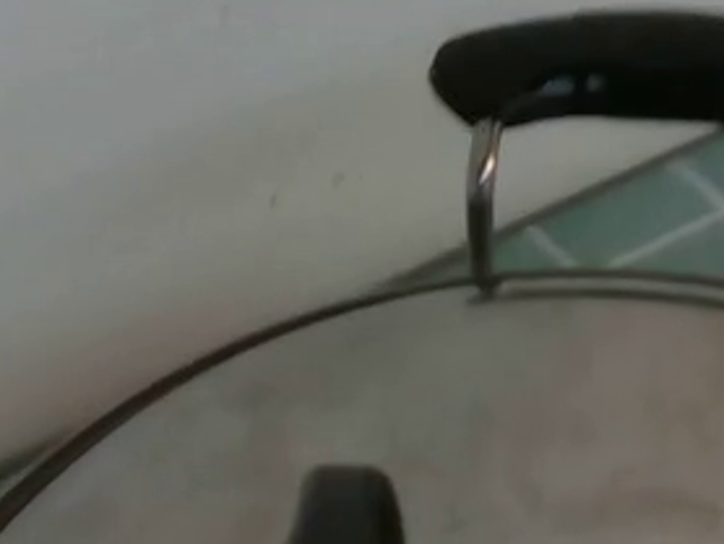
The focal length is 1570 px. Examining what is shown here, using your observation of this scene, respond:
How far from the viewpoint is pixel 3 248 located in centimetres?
38.9

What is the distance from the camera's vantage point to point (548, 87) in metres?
0.29

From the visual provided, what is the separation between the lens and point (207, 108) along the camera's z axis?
388 millimetres

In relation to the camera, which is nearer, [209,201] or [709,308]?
[709,308]

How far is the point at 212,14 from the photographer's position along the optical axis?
36.6 cm

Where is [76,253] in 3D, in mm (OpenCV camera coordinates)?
(-74, -5, 404)

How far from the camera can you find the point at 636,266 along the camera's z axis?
1.560ft

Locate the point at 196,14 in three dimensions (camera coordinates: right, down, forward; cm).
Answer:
(-3.9, -6.0, 36.4)

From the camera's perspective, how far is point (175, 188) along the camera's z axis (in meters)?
0.40

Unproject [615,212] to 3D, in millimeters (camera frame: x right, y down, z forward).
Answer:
(77, -19, 486)

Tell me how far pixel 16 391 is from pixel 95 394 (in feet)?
0.09

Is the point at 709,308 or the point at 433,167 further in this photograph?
the point at 433,167

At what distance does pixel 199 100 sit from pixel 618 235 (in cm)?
15.5

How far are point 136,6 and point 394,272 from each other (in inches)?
5.96

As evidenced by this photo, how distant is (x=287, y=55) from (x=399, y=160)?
0.207ft

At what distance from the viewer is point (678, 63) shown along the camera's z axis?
0.29m

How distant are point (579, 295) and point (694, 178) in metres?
0.21

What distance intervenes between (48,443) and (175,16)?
15.6 centimetres

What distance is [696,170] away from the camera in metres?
0.50

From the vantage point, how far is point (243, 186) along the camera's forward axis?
0.42 metres
